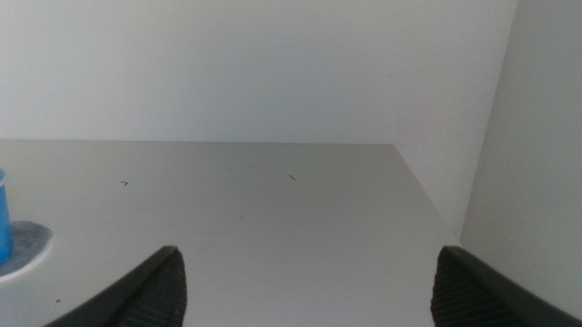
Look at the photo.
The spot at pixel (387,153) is 0 centimetres above the table.
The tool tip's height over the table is 18 centimetres.
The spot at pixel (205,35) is 16 centimetres above the table.
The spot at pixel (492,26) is 19 centimetres above the table.
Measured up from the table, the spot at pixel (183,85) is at 9 centimetres.
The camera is 26 centimetres above the table.
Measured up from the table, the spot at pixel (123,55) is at 13 centimetres.
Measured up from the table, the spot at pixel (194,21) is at 18 centimetres.
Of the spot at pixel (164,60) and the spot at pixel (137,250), the spot at pixel (137,250) is lower.
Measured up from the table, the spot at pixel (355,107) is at 6 centimetres.
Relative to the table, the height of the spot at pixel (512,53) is 15 centimetres.
